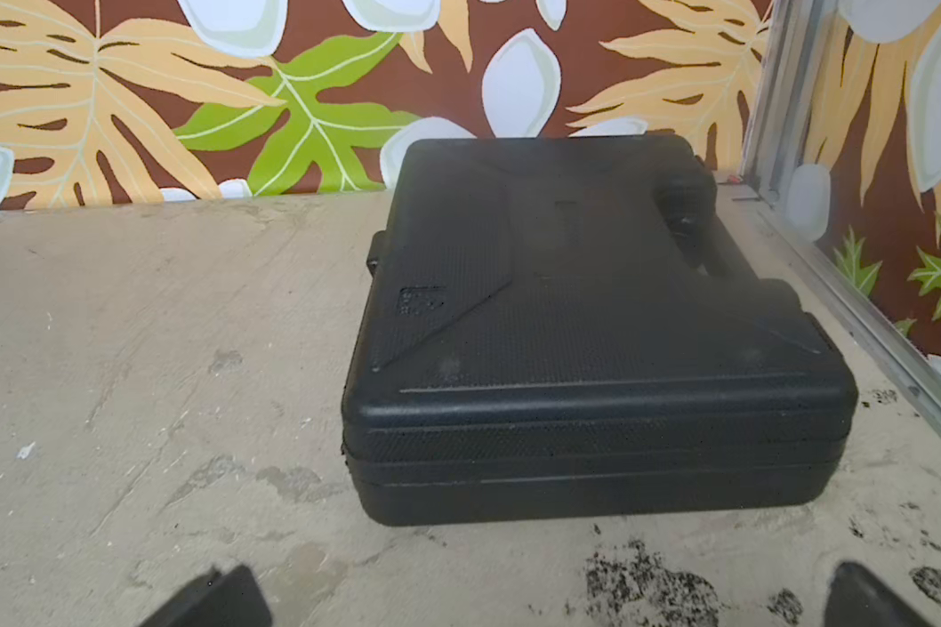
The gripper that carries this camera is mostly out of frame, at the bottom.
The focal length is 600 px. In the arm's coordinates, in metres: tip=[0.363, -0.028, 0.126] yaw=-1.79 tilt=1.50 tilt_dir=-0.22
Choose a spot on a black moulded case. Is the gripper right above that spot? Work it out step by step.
Black moulded case: at (583, 368)
Where the gripper would land: below the image
Error right in the image ≈ 0.020 m
Error up in the image ≈ 0.113 m
Image right, in the arm's axes = (cos(yaw), sin(yaw)) = (cos(-1.79), sin(-1.79)) = (-0.217, -0.976)
Image up, in the arm's axes = (-sin(yaw), cos(yaw)) = (0.976, -0.217)
Move = error right · image right + error up · image up = 0.020 · (-0.217, -0.976) + 0.113 · (0.976, -0.217) = (0.106, -0.044) m
Target = tip + move = (0.363, -0.028) + (0.106, -0.044) = (0.469, -0.072) m
Length of the move = √(0.106² + (-0.044)²) = 0.115 m
Lined up (within 0.02 m)? 0.115 ≥ 0.02, so no
